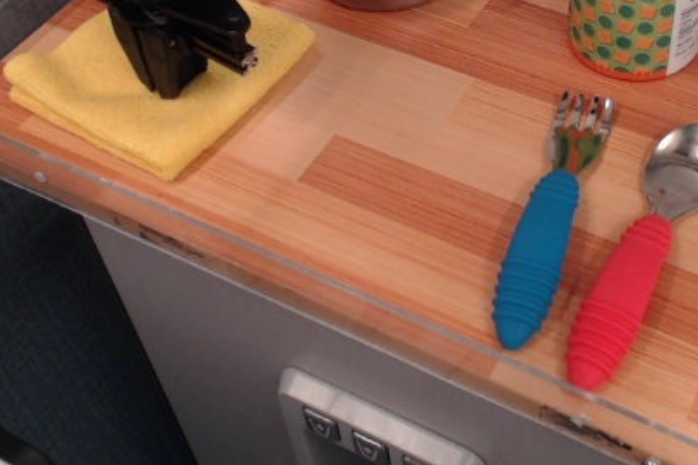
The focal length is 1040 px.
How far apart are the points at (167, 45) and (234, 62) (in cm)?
3.0
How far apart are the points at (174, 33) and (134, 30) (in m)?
0.03
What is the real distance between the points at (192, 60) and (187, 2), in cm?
5.3
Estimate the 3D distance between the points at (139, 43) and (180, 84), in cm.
2.6
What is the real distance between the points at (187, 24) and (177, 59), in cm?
1.6
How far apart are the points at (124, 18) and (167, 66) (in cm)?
2.8
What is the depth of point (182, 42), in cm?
45.6
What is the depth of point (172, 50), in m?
0.45
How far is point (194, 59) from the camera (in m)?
0.49
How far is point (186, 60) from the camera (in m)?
0.47
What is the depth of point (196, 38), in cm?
45.3
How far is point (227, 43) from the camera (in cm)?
45.0
